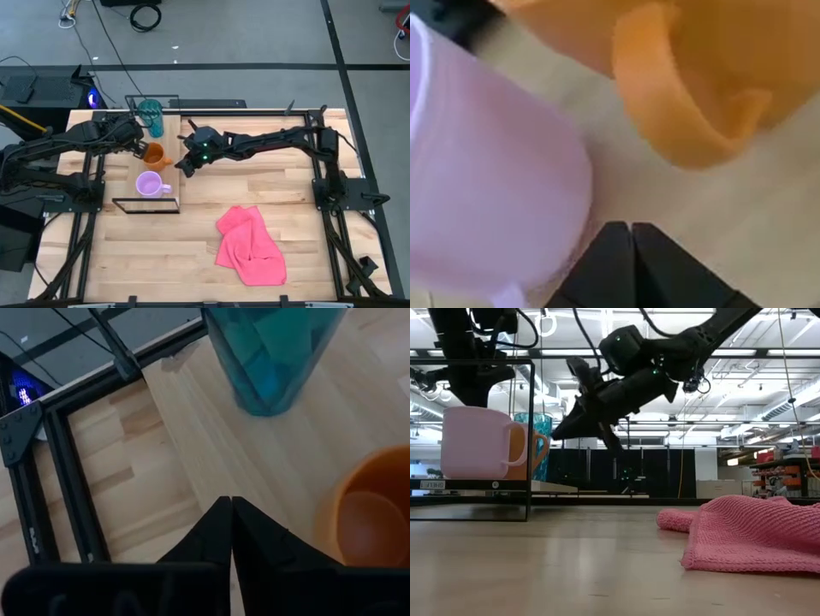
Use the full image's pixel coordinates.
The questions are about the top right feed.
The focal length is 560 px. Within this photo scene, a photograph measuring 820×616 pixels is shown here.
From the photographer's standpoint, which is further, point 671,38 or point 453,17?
point 453,17

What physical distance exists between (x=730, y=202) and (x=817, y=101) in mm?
44

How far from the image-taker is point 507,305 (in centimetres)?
20.0

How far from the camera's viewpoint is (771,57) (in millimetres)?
158

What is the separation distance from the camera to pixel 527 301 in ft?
0.69

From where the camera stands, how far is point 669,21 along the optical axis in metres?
0.13

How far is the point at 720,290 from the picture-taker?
78 mm

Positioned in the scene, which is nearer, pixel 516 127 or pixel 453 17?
pixel 516 127

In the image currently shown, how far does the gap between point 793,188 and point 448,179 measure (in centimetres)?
10.7

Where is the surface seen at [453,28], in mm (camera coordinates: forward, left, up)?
(397, 118, 91)

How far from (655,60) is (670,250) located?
0.157 feet

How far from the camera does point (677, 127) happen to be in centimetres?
12.7

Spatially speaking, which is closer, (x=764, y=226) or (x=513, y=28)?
(x=764, y=226)

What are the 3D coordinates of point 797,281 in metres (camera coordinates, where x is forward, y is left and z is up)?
(0.168, -0.054, -0.038)

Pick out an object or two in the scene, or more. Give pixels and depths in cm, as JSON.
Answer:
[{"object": "lilac mug", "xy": [436, 180], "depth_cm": 15.7}]

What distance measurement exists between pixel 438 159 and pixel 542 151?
0.05 meters

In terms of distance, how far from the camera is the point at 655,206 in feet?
0.68

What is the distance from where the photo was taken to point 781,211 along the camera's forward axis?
0.585 ft
